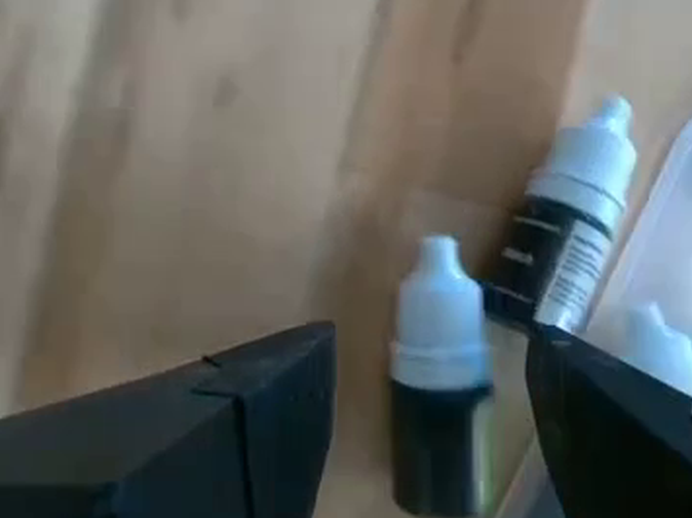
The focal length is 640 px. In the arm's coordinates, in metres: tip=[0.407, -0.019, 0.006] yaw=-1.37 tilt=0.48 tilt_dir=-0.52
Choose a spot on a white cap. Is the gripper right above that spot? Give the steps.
White cap: at (439, 363)
Spot straight below the gripper: (443, 351)
Offset right in the image ≈ -0.004 m
Offset up in the image ≈ 0.000 m
Image right, in the arm's axes = (cos(yaw), sin(yaw)) = (cos(-1.37), sin(-1.37)) = (0.199, -0.980)
Image up, in the arm's axes = (-sin(yaw), cos(yaw)) = (0.980, 0.199)
Move = offset right × image right + offset up × image up = -0.004 × (0.199, -0.980) + 0.000 × (0.980, 0.199) = (-0.001, 0.004) m
New position = tip + move = (0.407, -0.019) + (-0.001, 0.004) = (0.406, -0.015) m
Length of the move = √((-0.001)² + 0.004²) = 0.004 m
Lined up (within 0.02 m)? 0.004 < 0.02, so yes
